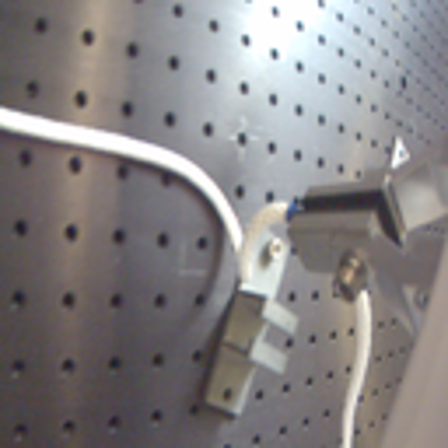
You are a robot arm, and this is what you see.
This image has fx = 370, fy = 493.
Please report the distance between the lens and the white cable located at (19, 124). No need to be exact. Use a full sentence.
Relative to the camera, the white cable located at (19, 124) sits at a depth of 0.14 m.
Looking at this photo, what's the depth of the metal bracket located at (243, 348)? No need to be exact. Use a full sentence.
The metal bracket located at (243, 348) appears at a camera distance of 0.20 m.
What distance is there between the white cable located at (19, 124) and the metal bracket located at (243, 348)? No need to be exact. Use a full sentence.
Between the white cable located at (19, 124) and the metal bracket located at (243, 348), the distance is 0.14 m.
